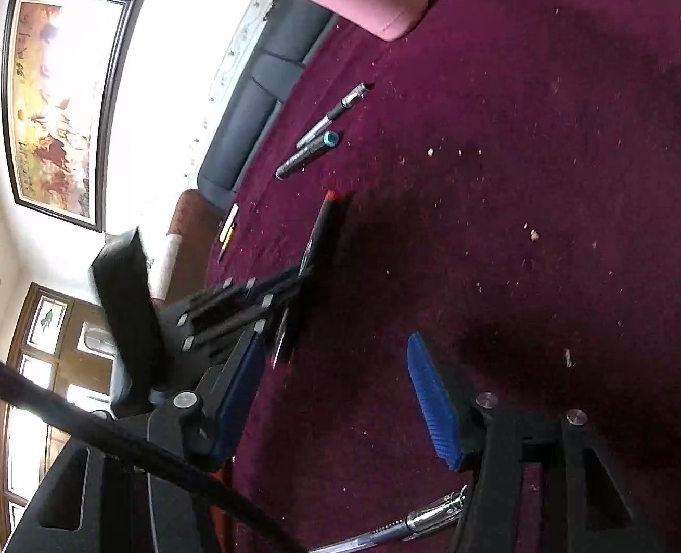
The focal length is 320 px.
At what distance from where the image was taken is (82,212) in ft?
6.00

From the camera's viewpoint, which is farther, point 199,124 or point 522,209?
point 199,124

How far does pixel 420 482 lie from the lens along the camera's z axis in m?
0.12

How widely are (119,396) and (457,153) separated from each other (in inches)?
9.17

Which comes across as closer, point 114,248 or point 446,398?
point 446,398

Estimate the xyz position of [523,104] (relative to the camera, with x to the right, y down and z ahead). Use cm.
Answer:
(8.3, -7.6, 11.2)

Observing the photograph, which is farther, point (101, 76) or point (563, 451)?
point (101, 76)

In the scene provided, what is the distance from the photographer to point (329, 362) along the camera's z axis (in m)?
0.21

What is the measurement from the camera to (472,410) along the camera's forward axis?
7.3 centimetres

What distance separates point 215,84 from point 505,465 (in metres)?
1.77

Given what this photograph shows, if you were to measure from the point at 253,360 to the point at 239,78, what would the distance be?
61.05 inches

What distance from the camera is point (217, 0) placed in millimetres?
967

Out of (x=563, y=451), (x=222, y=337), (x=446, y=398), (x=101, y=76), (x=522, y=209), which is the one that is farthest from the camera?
(x=101, y=76)

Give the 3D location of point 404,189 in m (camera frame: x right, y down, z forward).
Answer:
(0.037, -0.050, 0.179)

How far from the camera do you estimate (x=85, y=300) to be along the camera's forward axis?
265.6 centimetres

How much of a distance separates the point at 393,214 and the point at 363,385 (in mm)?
100

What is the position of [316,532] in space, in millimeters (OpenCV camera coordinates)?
(-15, 174, 165)

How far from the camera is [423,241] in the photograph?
157mm

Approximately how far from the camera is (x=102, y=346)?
254.2 centimetres

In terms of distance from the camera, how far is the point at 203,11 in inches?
39.25

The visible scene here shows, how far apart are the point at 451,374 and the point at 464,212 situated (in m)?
0.08

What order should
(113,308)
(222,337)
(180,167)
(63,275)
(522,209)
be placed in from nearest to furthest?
(522,209) → (113,308) → (222,337) → (180,167) → (63,275)

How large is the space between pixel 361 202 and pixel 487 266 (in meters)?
0.12
